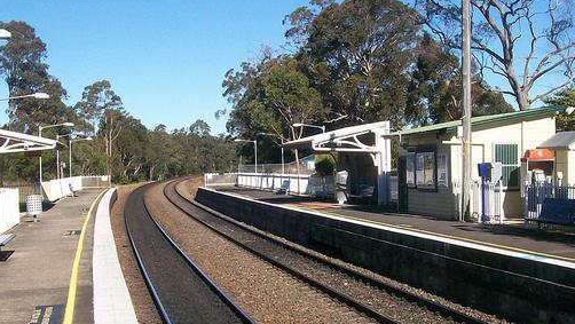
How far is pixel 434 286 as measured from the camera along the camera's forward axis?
40.0ft

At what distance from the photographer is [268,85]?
59.3 metres

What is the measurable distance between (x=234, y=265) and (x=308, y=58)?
48143 mm

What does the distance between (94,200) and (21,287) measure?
32.3m

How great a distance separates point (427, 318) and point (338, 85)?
49975mm

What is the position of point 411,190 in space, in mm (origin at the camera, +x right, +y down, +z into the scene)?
(4514, 1041, 24675)

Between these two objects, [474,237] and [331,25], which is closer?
[474,237]

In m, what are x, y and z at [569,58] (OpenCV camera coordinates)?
(17.95, -6.55, 43.38)

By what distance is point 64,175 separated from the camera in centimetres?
7798

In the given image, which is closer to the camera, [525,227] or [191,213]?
[525,227]

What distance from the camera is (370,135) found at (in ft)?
99.7

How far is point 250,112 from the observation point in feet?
214

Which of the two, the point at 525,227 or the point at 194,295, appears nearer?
the point at 194,295

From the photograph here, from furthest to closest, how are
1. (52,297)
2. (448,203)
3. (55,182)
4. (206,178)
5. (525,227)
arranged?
(206,178) > (55,182) > (448,203) > (525,227) > (52,297)

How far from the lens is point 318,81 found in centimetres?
6228

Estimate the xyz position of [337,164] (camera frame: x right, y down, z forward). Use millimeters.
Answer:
(2560, 118, 34856)

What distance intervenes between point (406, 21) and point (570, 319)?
5035 centimetres

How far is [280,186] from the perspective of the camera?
48269 mm

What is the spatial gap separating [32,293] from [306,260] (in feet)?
24.7

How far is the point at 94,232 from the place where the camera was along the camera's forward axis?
21847 millimetres

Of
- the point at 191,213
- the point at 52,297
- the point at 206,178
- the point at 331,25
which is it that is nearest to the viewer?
the point at 52,297

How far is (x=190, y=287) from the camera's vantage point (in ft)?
44.4

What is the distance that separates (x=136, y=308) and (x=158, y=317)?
888 millimetres
